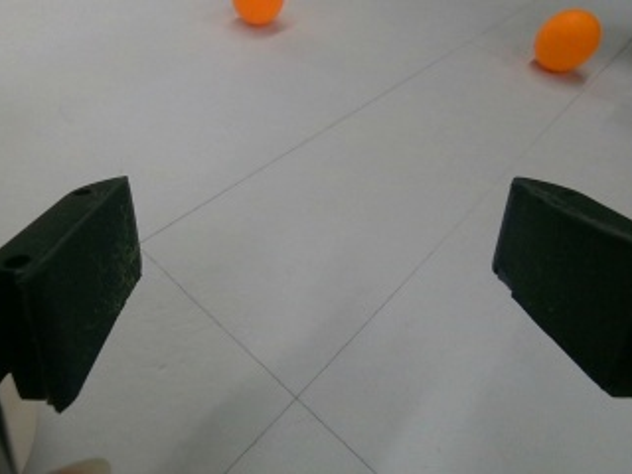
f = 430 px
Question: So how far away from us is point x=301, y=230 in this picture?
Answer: Around 0.191 metres.

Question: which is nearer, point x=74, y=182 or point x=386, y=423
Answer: point x=386, y=423

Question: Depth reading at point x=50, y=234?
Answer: 0.070 metres.

